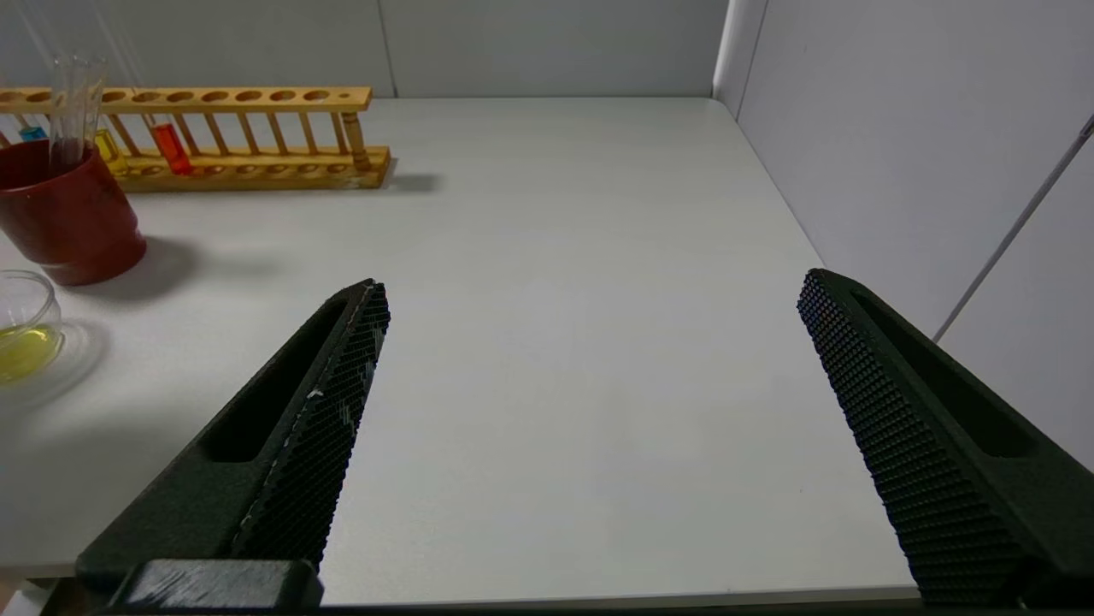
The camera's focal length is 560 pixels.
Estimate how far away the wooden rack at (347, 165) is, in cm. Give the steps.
Actual span ~ 9.7 cm
Opposite edges: (245, 88), (246, 189)
Apparent span = sqrt((246 - 245)**2 + (189 - 88)**2) = 101 px
Distance = focal length * actual span / apparent span = 560 * 9.7 / 101 = 53.8 cm
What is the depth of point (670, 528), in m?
0.306
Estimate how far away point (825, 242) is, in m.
0.507
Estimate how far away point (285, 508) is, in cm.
7.6
